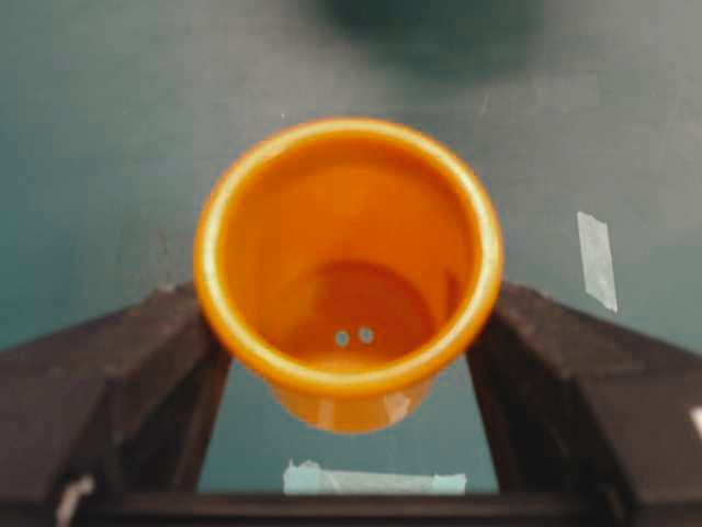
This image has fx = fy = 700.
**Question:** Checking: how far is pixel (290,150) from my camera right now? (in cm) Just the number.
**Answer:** 12.3

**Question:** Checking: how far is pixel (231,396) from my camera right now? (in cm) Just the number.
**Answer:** 24.4

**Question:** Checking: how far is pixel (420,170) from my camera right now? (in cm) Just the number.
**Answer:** 12.4

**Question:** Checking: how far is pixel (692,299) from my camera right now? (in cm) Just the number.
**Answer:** 25.3

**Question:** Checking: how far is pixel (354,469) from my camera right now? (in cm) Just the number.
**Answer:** 23.2

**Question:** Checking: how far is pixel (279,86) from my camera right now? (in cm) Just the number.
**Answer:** 29.7

